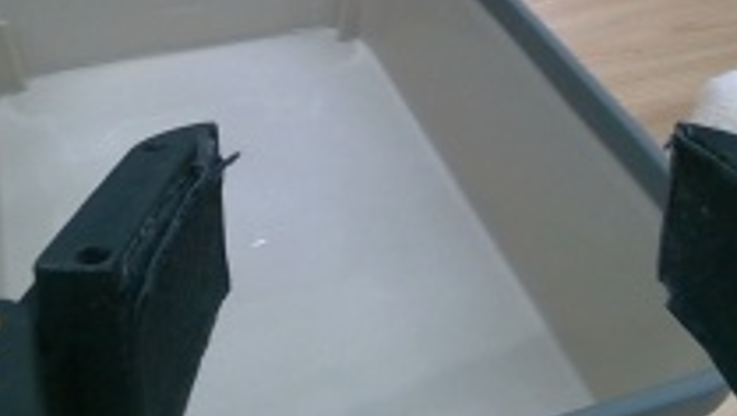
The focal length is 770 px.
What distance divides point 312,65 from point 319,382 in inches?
6.41

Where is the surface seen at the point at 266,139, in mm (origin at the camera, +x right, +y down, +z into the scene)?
(-44, -30, 326)

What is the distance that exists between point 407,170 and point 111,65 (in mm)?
146

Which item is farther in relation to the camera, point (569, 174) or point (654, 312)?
point (569, 174)

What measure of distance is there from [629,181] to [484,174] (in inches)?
3.22

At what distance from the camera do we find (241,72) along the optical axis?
353 mm

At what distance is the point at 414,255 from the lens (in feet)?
0.96

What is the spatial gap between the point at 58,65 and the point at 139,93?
0.04m

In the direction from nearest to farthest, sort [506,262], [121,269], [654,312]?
[121,269] < [654,312] < [506,262]

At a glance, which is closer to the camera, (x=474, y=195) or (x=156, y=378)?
(x=156, y=378)

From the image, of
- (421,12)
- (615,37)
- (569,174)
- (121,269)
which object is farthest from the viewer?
(615,37)

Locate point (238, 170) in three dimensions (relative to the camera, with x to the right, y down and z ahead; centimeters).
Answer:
(-5.3, -1.6, 31.3)

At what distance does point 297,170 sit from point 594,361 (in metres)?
0.14

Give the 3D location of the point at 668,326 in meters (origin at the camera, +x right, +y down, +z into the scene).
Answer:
(0.083, 0.032, 0.215)

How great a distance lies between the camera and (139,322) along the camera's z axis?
7.2 cm

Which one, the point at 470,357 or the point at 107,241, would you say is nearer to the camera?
the point at 107,241

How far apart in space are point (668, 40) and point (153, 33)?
0.27m

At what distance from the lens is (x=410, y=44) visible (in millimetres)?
331

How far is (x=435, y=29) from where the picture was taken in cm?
30.8

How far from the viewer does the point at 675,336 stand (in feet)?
0.70

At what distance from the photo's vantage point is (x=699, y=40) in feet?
1.36

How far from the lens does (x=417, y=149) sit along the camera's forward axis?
32.9cm

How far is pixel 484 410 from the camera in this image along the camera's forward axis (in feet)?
0.83
